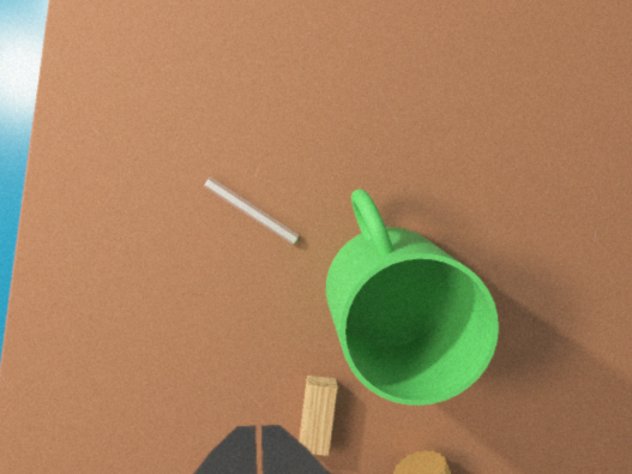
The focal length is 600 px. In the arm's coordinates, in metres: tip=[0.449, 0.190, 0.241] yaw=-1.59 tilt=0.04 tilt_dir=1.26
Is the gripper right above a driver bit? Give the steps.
Driver bit: pixel (251, 210)
Going straight down, the gripper lands at: (268, 223)
Error right in the picture ≈ -0.012 m
Error up in the picture ≈ 0.010 m
Picture right, in the arm's axes = (cos(yaw), sin(yaw)) = (cos(-1.59), sin(-1.59)) = (-0.019, -1.000)
Picture up, in the arm's axes = (-sin(yaw), cos(yaw)) = (1.000, -0.019)
Move = error right × picture right + error up × picture up = -0.012 × (-0.019, -1.000) + 0.010 × (1.000, -0.019) = (0.010, 0.012) m
New position = tip + move = (0.449, 0.190) + (0.010, 0.012) = (0.459, 0.202) m
Length of the move = √(0.010² + 0.012²) = 0.016 m
Lined up (within 0.02 m)? 0.016 < 0.02, so yes
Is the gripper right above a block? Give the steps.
Block: pixel (318, 414)
Going straight down, the gripper lands at: (268, 223)
Error right in the picture ≈ 0.033 m
Error up in the picture ≈ -0.133 m
Picture right, in the arm's axes = (cos(yaw), sin(yaw)) = (cos(-1.59), sin(-1.59)) = (-0.019, -1.000)
Picture up, in the arm's axes = (-sin(yaw), cos(yaw)) = (1.000, -0.019)
Move = error right × picture right + error up × picture up = 0.033 × (-0.019, -1.000) + (-0.133) × (1.000, -0.019) = (-0.134, -0.030) m
New position = tip + move = (0.449, 0.190) + (-0.134, -0.030) = (0.315, 0.160) m
Length of the move = √((-0.134)² + (-0.030)²) = 0.137 m
Lined up (within 0.02 m)? 0.137 ≥ 0.02, so no
